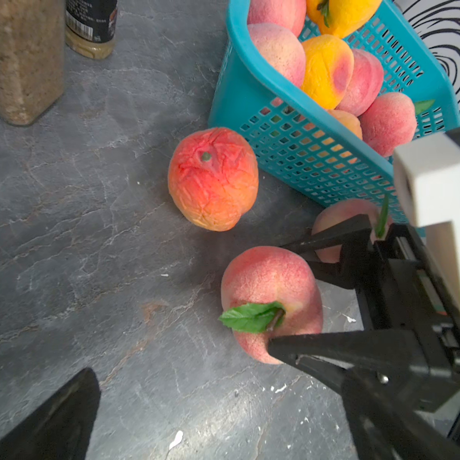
**gripper right or left of the teal basket seen at <307, 149>?**
left

**fingertips to the right of the green leaf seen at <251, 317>? (yes/no)**
No

**to line up with the pink peach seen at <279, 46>, should the gripper go left or right?**
right

